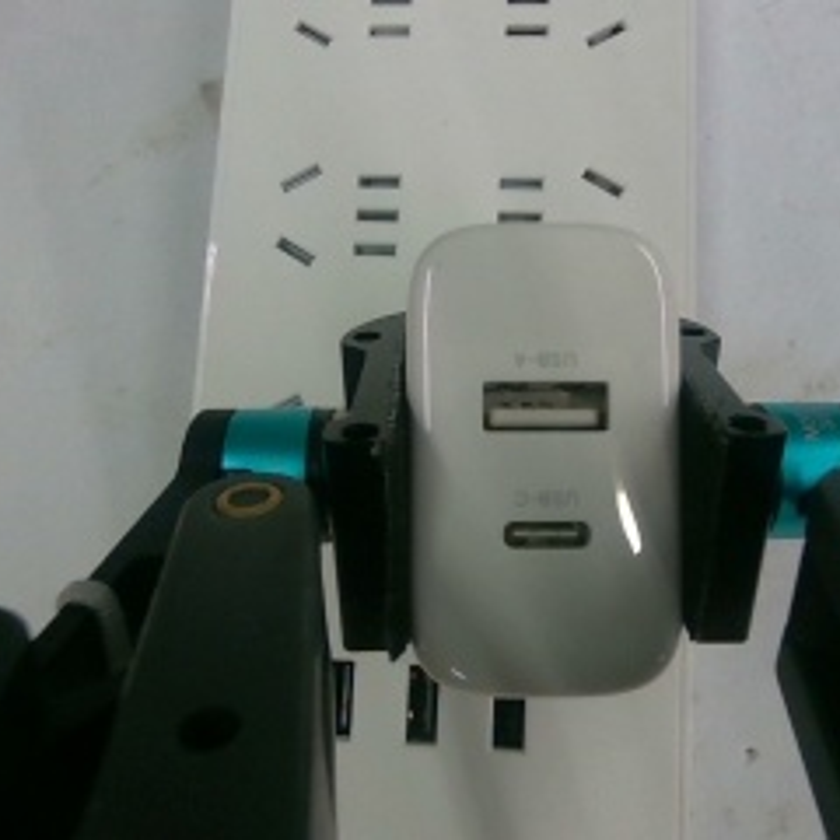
Query: How long is the white charger in actual size?
Result: 5.6cm
Query: In the real world, how wide is the white charger?
Result: 3.1cm
Query: What's the length of the vector from the power strip located at column 428, row 117 to the white charger located at column 540, row 323?
Result: 6.4cm
